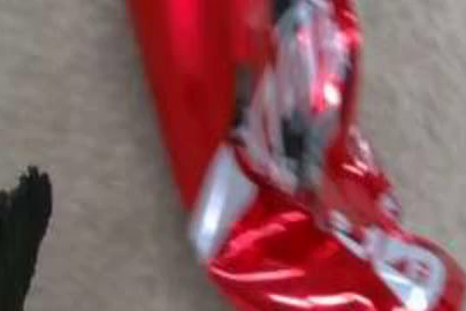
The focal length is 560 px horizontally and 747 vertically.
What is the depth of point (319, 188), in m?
0.165
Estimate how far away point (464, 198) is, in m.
0.238
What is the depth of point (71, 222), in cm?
16.6
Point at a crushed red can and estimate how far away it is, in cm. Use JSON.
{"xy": [245, 24], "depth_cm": 14.6}
